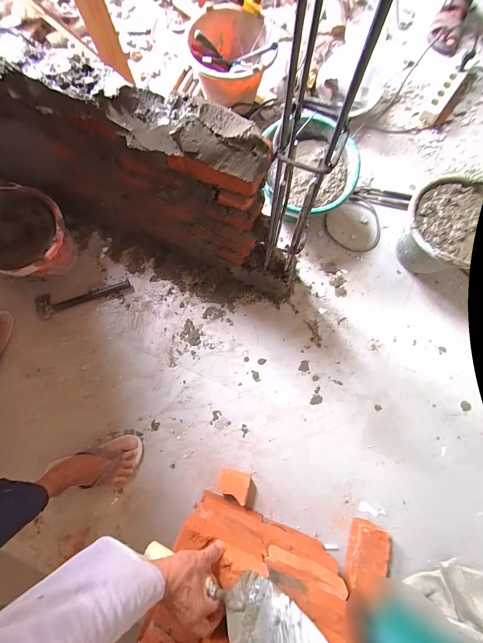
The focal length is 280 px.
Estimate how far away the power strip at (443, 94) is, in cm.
96.3
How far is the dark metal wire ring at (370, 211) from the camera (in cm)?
88.3
